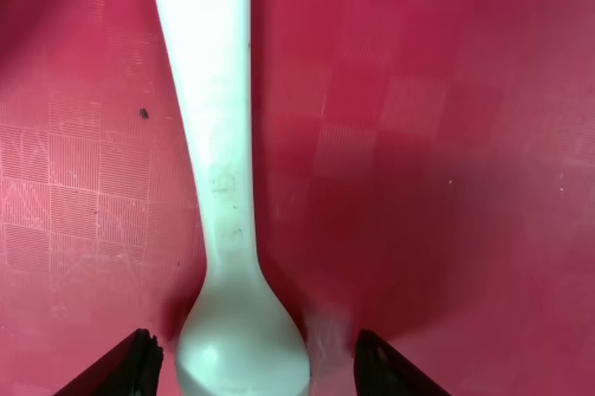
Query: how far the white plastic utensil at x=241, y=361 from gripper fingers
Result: Around 0.005 m to the white plastic utensil at x=241, y=361.
